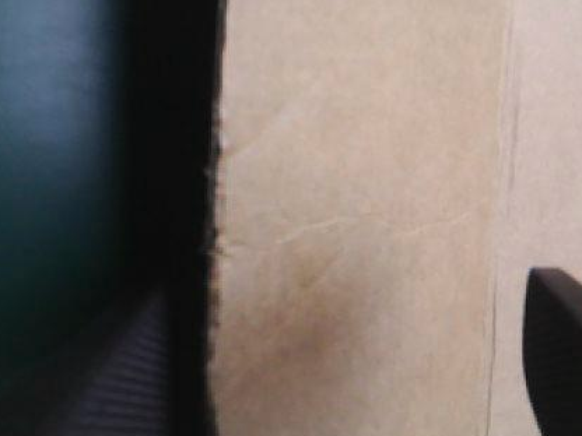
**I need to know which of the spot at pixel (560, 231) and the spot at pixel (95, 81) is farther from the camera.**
the spot at pixel (560, 231)

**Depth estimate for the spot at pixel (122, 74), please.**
12.9 cm

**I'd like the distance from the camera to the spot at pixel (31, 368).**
13.8 cm

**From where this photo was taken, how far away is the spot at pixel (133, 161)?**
13.4 cm

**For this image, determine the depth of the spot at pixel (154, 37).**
12.9 cm

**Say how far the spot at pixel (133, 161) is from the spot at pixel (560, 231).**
12.8 cm

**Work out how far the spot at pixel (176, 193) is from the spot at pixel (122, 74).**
2.6 cm

